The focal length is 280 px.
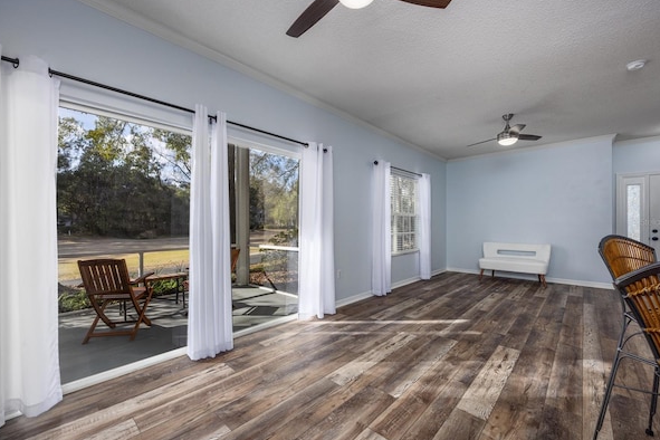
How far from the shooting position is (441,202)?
6601 millimetres

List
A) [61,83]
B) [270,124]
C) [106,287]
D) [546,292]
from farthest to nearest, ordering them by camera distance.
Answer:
[546,292]
[270,124]
[106,287]
[61,83]

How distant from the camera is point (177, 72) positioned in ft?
7.60

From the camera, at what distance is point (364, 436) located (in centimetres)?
151

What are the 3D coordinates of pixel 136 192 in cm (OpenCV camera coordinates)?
(-164, -23, 231)

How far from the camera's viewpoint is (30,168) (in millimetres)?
1607

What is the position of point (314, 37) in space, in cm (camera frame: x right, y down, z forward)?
(-13, -153, 233)

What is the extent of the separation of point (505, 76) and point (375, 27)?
5.40 ft

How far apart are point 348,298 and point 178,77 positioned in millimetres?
3251

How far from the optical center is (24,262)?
1.58 meters

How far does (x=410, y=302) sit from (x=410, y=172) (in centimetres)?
248

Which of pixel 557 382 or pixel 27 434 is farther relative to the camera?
pixel 557 382

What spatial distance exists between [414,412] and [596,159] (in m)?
5.82

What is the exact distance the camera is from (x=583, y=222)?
5160 mm

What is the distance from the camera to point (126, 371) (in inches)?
81.4

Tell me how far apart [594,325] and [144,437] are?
432cm

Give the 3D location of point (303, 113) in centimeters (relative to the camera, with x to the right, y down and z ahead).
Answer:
(-33, -130, 340)

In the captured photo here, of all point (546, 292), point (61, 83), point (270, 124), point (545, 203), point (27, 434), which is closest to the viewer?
point (27, 434)

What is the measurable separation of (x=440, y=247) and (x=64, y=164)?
6.44 m

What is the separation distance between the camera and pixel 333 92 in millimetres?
3332

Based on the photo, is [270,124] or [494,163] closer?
[270,124]

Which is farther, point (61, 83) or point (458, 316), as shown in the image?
point (458, 316)

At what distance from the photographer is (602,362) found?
92.2 inches
